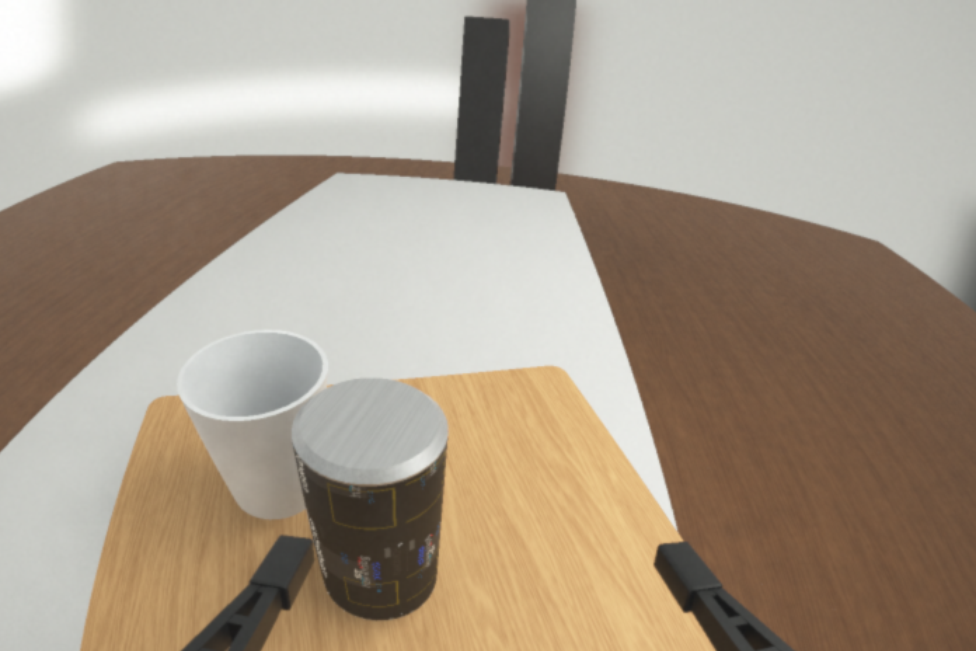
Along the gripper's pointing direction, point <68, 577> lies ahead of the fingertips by 9 cm.
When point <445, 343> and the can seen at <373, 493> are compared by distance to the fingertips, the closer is the can seen at <373, 493>.
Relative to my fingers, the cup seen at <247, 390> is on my left.
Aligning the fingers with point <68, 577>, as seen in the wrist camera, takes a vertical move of 11 cm down.
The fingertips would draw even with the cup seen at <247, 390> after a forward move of 20 cm.
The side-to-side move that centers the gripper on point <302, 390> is 11 cm left.
